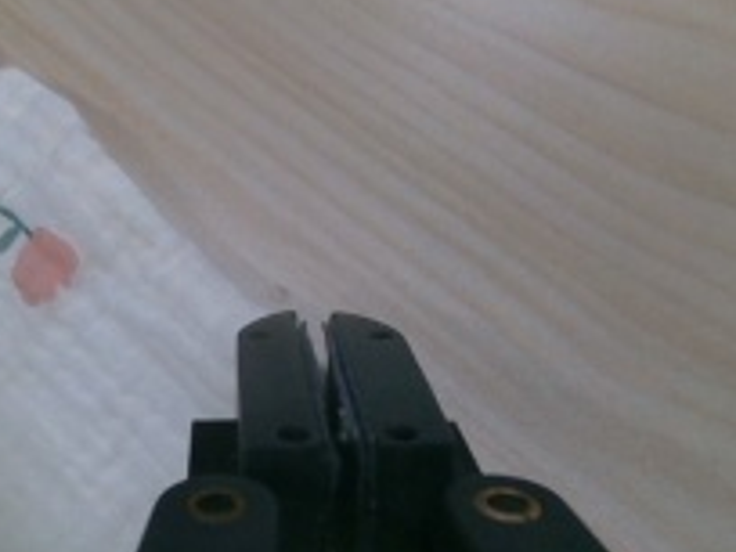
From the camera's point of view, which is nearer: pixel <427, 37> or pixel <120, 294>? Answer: pixel <120, 294>
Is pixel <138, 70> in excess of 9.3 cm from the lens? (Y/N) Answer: Y
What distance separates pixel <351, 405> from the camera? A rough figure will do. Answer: 8 cm
